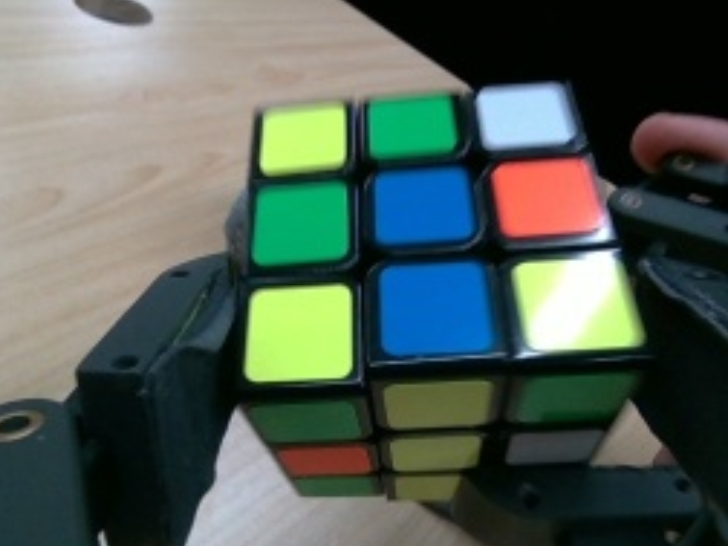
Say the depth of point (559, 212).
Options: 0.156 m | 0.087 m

0.087 m

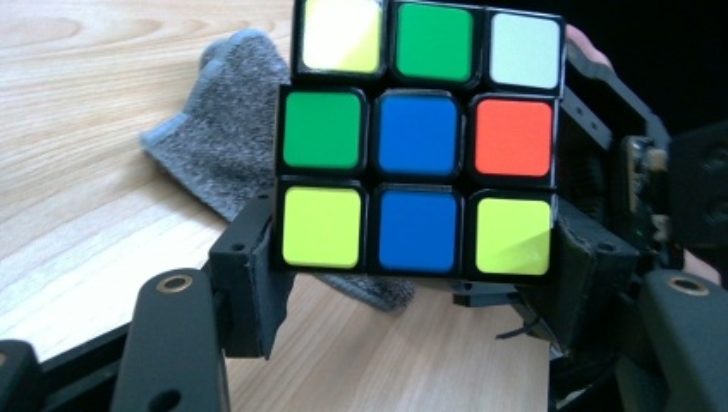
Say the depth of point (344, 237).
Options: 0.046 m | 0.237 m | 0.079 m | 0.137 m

0.079 m

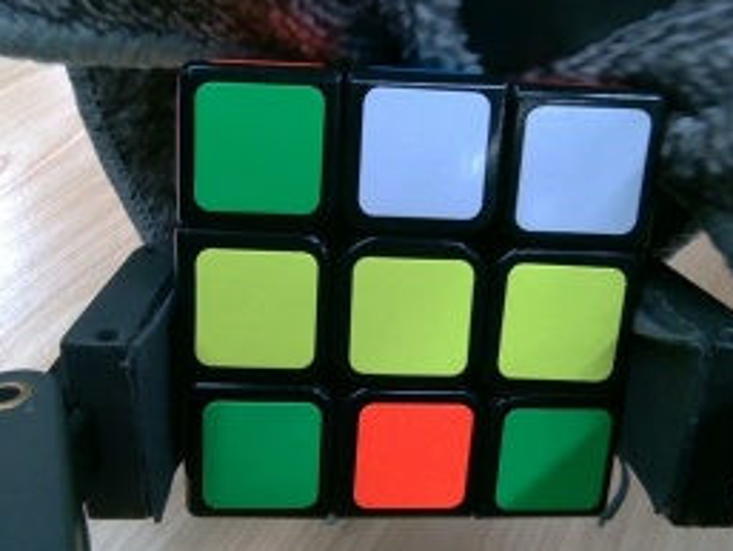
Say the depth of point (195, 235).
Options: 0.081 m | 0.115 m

0.081 m

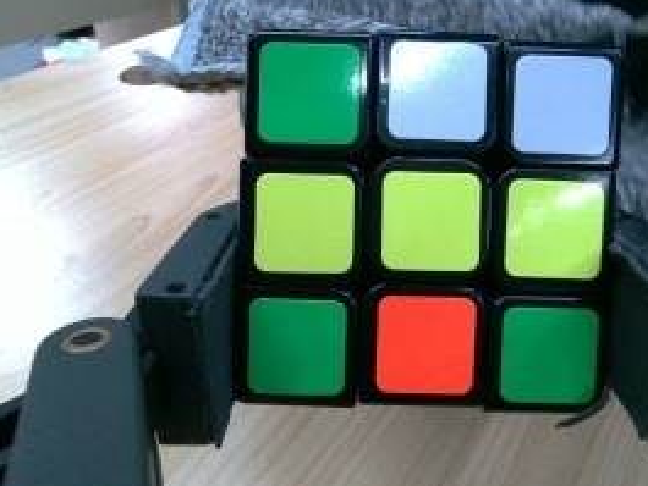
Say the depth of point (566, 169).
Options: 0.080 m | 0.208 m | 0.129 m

0.080 m

